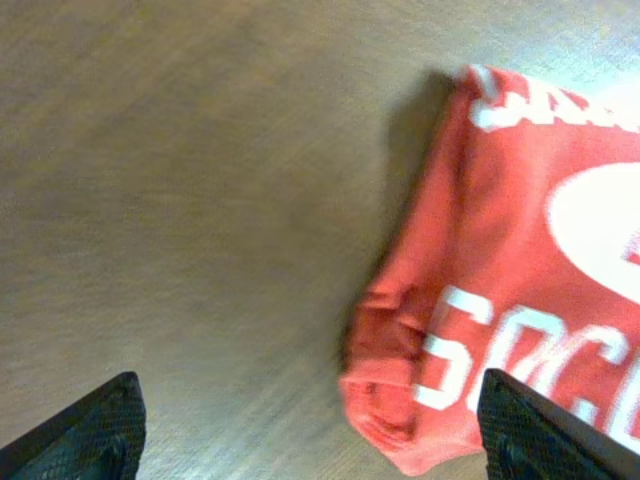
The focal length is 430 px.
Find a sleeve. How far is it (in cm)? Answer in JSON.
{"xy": [400, 298], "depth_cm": 19.3}
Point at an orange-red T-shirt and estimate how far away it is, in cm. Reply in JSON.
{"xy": [558, 279], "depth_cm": 18.6}
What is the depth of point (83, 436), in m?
0.071
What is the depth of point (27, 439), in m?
0.065
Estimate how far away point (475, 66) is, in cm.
18.6
